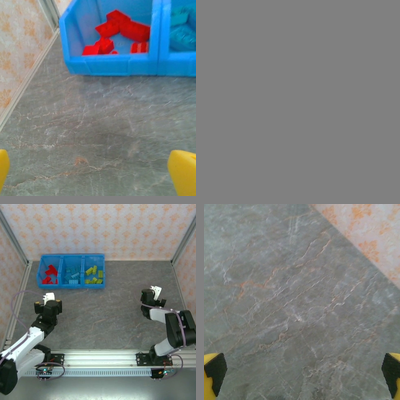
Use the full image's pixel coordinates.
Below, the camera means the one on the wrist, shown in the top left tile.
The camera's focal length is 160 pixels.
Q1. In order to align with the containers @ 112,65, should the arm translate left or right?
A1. right

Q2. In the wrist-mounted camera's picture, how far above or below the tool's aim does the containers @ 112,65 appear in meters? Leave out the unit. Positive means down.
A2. -0.006

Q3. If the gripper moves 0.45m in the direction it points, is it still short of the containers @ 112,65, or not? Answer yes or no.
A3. No

